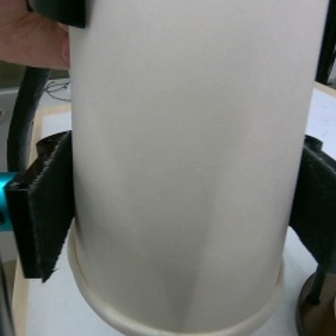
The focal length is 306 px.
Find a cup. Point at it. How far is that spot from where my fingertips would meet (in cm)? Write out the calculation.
Where the fingertips would meet: at (175, 185), depth ≈ 11.2 cm
Cup: at (184, 161), depth ≈ 6.9 cm
Forward = object depth - fingertip depth = 6.9 - 11.2 = -4.3 cm
Right of the fingertips ≈ -0.1 cm
Down from the fingertips ≈ -0.8 cm
Total distance = sqrt(forward^2 + right^2 + down^2) = sqrt((-4.3)^2 + (-0.1)^2 + (-0.8)^2) = 4.4 cm
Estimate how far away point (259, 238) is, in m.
0.080
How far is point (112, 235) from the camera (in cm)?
8.1
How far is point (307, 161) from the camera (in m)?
0.091
